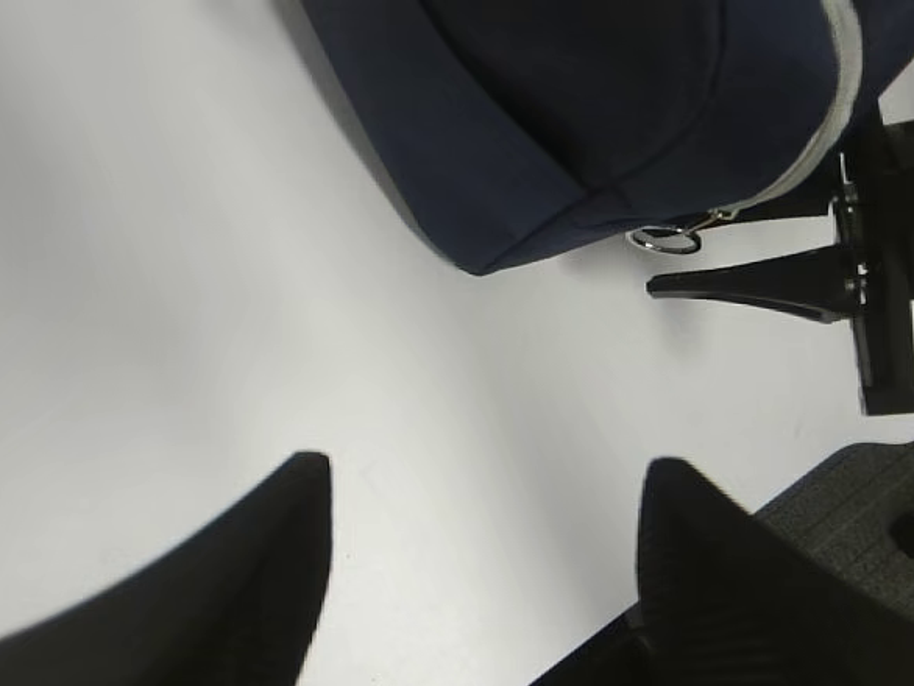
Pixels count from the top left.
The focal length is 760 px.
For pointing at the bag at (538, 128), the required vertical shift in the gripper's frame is up.
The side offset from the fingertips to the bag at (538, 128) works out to 1.3 centimetres to the right.
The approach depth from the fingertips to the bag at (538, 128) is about 14.0 centimetres.
